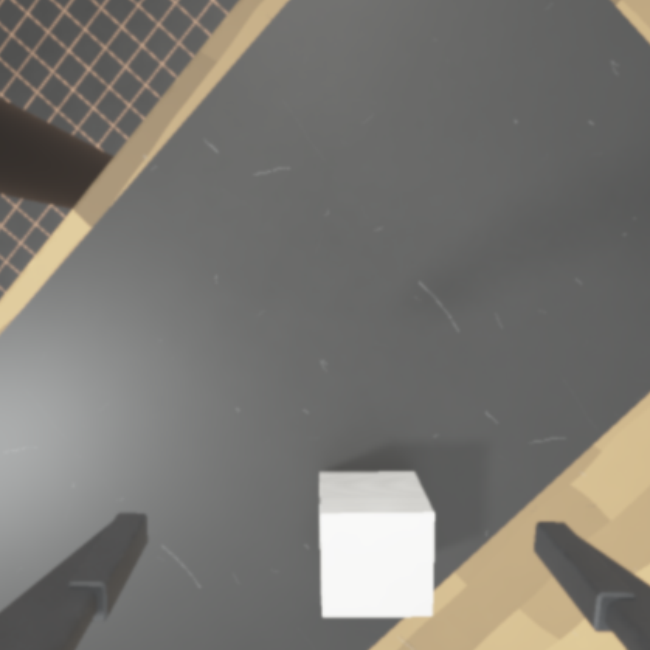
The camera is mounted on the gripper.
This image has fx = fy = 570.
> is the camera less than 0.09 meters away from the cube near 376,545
Nope.
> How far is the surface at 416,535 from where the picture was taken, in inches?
8 inches.
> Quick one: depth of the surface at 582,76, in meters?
0.23 meters.
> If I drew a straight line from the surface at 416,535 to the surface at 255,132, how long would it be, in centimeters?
17 centimeters.
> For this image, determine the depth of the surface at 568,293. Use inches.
9 inches.
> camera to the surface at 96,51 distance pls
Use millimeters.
1088 millimeters.
